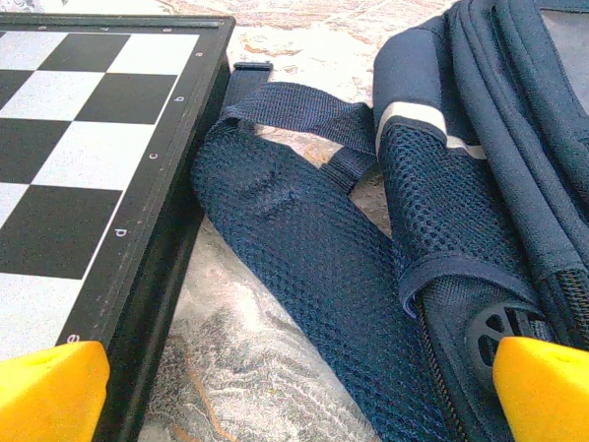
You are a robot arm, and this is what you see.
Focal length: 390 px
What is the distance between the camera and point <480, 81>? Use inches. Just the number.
6.9
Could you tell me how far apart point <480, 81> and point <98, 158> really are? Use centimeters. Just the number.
17.3
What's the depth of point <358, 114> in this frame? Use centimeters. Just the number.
18.9
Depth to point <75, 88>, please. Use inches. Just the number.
7.6
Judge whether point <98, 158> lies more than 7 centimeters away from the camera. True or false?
True.
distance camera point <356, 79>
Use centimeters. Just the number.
26.0
